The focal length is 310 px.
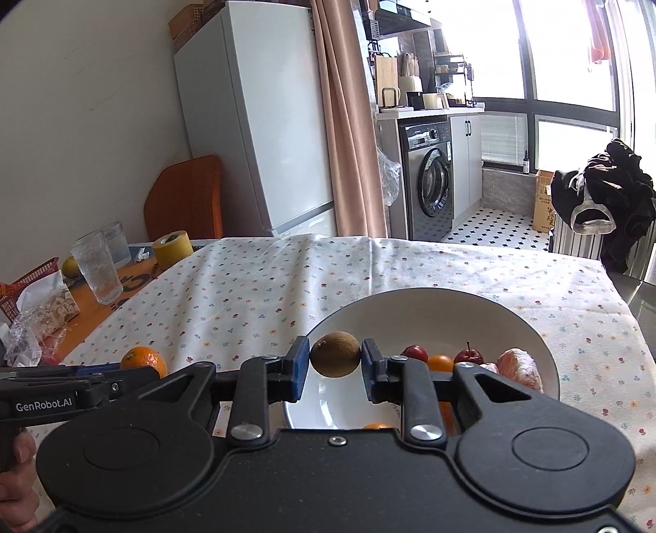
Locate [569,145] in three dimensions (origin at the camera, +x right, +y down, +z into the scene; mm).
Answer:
(1925, -1040, 1831)

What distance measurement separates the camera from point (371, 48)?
1.332 metres

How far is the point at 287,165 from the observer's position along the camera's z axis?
3.446 ft

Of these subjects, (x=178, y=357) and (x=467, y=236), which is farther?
(x=467, y=236)

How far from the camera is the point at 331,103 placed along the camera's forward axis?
3.583 feet

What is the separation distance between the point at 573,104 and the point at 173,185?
2.773 meters

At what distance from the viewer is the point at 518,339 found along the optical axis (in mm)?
221

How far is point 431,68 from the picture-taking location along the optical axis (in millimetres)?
2207

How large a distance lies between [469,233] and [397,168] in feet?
3.228

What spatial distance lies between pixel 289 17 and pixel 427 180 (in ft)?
3.980

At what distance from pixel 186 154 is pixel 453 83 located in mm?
2229

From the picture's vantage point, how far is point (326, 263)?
17.60 inches

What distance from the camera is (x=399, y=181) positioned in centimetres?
156.1

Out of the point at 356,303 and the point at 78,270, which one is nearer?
the point at 356,303

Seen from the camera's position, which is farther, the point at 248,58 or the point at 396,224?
the point at 396,224

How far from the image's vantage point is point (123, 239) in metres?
0.599

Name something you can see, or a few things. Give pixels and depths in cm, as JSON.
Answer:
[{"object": "white ceramic bowl", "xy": [502, 330], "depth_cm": 23.6}, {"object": "brown kiwi", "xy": [335, 354], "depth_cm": 12.4}]

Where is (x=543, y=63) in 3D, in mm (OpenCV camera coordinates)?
(1655, -1664, 1601)
